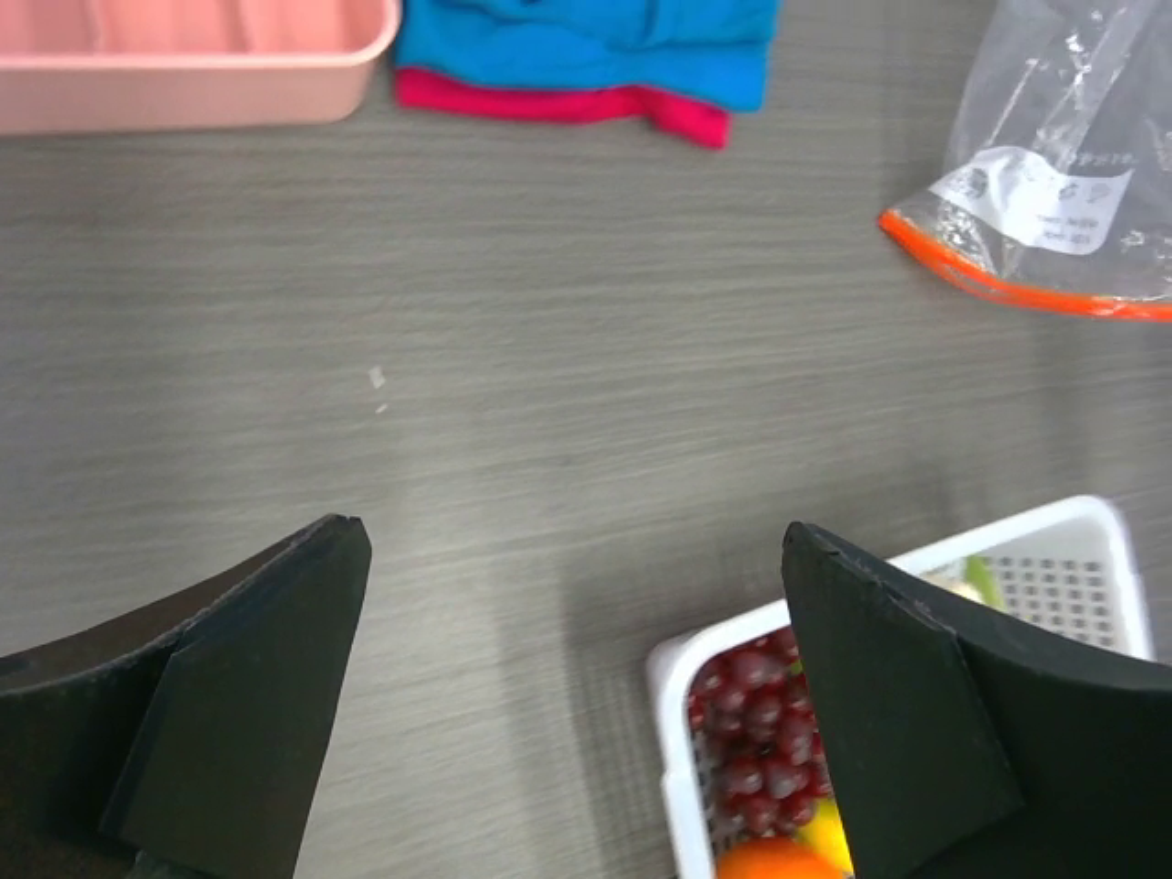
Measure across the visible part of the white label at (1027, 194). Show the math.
Physical size: about 6.6 cm
Edge pixels: (1018, 240), (1036, 154)
Size in the image = sqrt((1036 - 1018)^2 + (240 - 154)^2) = 88 px
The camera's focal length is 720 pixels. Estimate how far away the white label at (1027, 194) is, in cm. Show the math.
Depth = focal length * physical size / size in the image = 720 * 6.6 / 88 = 54.0 cm
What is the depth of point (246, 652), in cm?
9.5
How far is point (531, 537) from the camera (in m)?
0.43
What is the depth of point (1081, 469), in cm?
60.6
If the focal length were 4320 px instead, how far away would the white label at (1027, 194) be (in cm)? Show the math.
Depth = focal length * physical size / size in the image = 4320 * 6.6 / 88 = 324.0 cm
